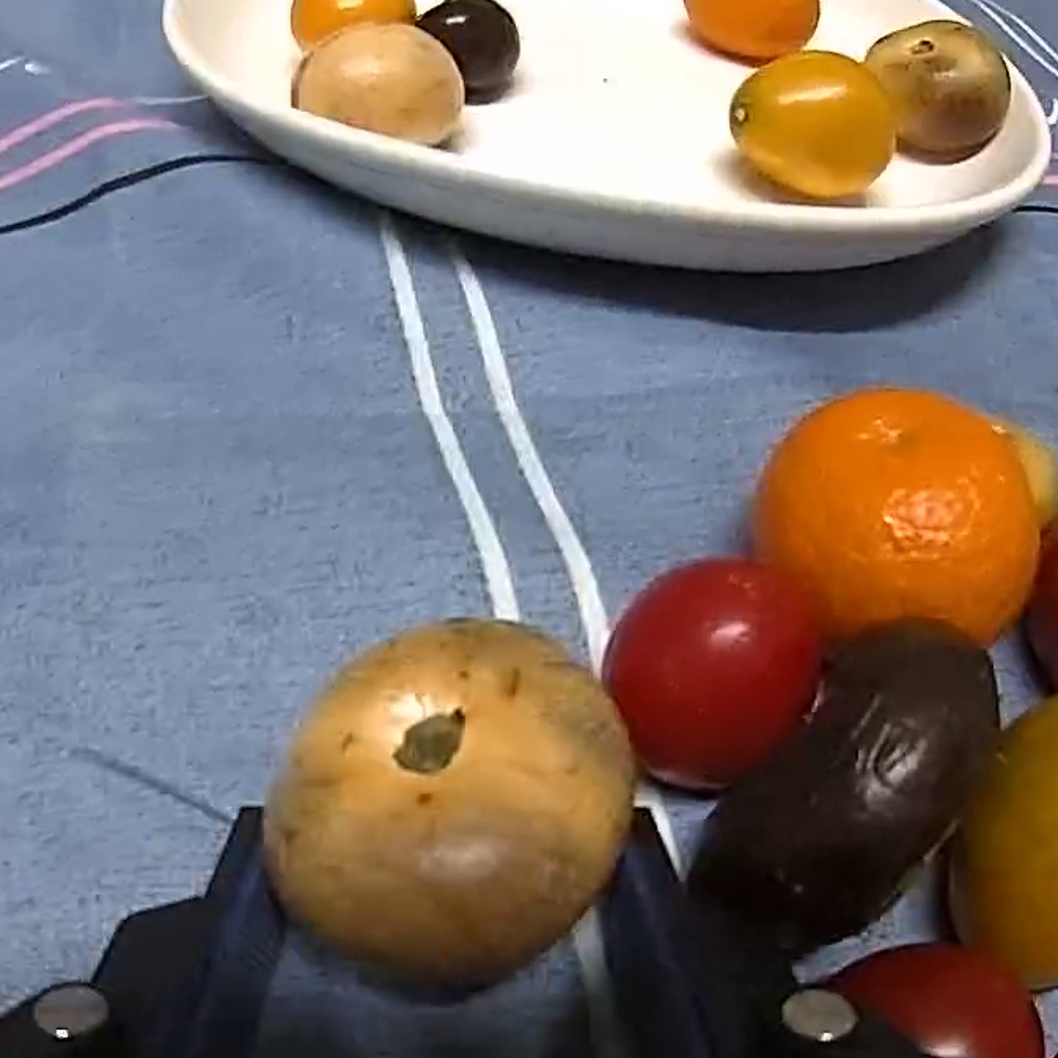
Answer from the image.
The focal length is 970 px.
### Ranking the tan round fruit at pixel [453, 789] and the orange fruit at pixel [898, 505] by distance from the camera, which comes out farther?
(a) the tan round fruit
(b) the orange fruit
(b)

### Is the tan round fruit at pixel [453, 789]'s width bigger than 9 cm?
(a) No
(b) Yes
(a)

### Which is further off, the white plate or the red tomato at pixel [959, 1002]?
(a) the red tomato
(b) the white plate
(b)

